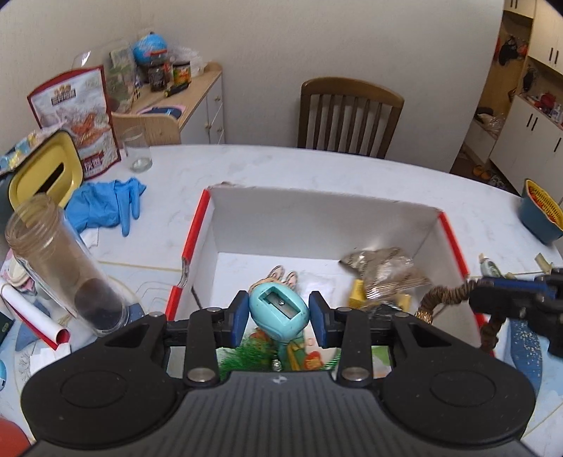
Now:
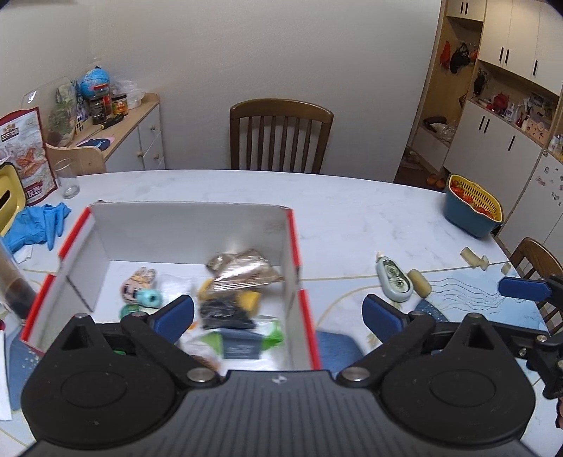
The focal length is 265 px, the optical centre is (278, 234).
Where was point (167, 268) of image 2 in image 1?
[294, 263]
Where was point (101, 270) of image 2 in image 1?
[212, 266]
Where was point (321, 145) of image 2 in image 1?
[389, 130]
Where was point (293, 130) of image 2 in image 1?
[363, 112]
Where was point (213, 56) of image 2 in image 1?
[283, 29]
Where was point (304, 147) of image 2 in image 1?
[371, 129]
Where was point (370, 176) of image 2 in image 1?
[429, 164]
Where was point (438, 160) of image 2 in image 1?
[485, 152]
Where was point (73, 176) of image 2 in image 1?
[145, 147]
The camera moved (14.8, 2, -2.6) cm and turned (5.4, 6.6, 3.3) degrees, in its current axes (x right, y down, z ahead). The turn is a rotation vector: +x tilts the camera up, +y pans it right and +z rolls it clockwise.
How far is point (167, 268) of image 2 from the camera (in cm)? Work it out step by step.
Match in image 1: (294, 263)
Lens distortion: too large to triangulate
Estimated depth ≈ 36.3 cm
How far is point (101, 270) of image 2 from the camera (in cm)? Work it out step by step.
Match in image 1: (212, 266)
Lens distortion: too large to triangulate
Estimated depth ≈ 32.4 cm
